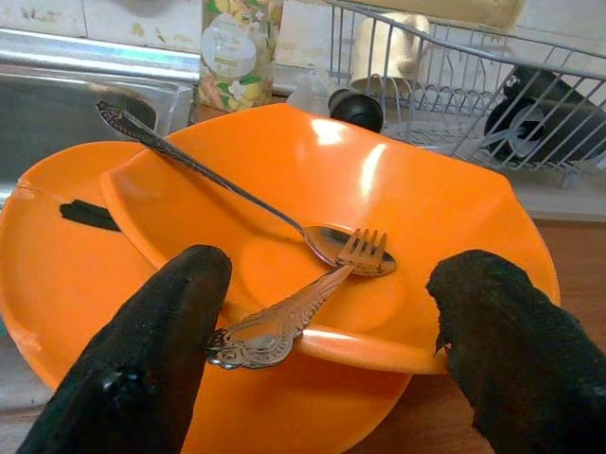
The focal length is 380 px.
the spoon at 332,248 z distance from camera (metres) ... 0.216
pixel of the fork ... 294,317
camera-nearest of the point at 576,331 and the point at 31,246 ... point at 576,331
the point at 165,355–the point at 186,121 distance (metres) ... 0.353
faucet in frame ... nope
